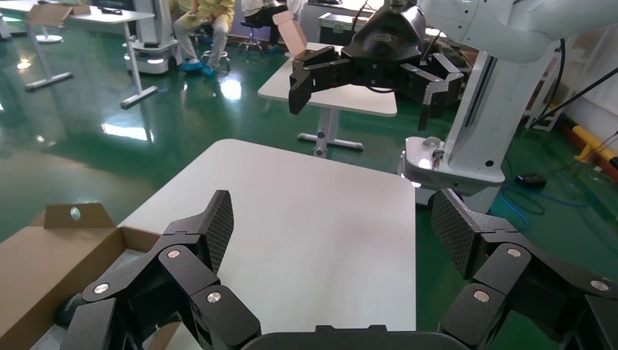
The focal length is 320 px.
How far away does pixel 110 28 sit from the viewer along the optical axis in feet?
8.367

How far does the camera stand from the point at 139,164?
2.190 metres

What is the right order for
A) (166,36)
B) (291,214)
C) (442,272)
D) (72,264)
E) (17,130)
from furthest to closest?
(166,36) > (17,130) > (442,272) > (291,214) > (72,264)

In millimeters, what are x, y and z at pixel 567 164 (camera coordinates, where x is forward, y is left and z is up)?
(2786, -2284, 129)

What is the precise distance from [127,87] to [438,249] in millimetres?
3420

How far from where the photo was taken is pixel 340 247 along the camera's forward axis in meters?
0.660

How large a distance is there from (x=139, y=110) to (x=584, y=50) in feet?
14.617

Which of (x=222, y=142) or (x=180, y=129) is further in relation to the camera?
(x=180, y=129)

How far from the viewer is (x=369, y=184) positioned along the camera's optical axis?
2.816 feet

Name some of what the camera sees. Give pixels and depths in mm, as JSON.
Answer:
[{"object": "box", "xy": [44, 262], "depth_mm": 505}]

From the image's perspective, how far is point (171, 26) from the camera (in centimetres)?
356.4

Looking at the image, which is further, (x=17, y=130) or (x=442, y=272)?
(x=17, y=130)

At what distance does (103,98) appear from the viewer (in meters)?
3.068

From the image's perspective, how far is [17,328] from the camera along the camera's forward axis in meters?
0.424

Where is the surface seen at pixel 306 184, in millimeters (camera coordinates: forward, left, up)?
(841, 9, -14)

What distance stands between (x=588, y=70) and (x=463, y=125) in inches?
99.40

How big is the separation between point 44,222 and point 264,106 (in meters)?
2.749

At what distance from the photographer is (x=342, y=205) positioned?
2.554ft
